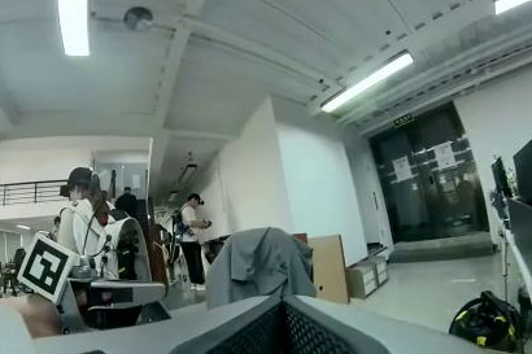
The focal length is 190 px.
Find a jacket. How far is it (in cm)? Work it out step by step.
Position in the image: (258, 265)
Edge pixels: (207, 271), (312, 259)
Span in the image = sqrt((312 - 207)**2 + (271 - 259)**2) = 106 px
Physical span ~ 51.9 cm
Distance = focal length * physical span / span in the image = 190 * 51.9 / 106 = 93.0 cm
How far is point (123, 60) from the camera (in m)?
1.393
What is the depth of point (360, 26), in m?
1.558
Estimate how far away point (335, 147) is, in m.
3.178
